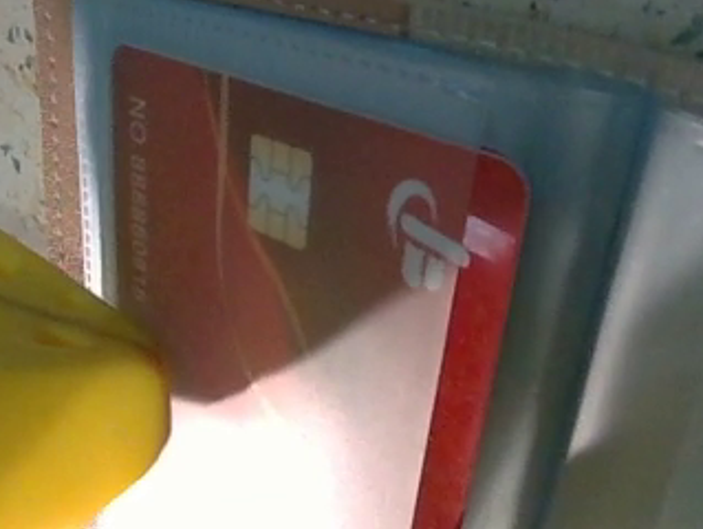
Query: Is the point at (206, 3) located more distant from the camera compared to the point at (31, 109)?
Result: No.
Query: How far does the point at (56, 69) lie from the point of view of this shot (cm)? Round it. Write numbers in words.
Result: Thirteen centimetres.
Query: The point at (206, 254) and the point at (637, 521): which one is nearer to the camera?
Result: The point at (637, 521).
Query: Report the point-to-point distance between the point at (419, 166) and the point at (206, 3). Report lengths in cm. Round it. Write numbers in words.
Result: Three centimetres.
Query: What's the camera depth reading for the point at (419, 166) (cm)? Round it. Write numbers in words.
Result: Nine centimetres.
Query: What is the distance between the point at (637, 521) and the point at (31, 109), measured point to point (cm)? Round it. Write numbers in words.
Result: Ten centimetres.
